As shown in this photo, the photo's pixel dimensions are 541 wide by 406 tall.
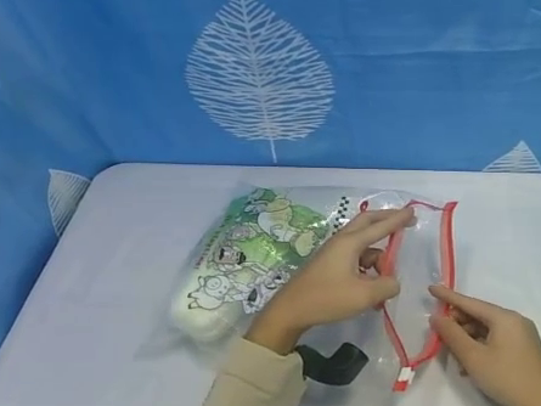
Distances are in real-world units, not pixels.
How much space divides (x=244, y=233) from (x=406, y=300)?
0.19 m

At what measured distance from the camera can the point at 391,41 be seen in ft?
1.90

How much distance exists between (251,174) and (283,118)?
92mm

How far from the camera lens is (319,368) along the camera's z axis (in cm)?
47.2

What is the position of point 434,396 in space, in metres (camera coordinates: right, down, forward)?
(0.153, 0.200, 0.527)

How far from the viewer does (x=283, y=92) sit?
2.130 ft

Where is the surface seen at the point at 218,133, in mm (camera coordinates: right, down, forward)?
(-66, -98, 721)

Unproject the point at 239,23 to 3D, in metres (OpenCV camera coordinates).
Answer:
(-0.032, -0.204, 0.583)

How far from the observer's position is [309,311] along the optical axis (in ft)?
1.49

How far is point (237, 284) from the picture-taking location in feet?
1.82

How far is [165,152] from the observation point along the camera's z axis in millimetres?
753

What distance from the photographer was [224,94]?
0.66 m

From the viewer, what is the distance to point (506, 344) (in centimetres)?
47.4

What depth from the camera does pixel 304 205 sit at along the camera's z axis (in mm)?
595
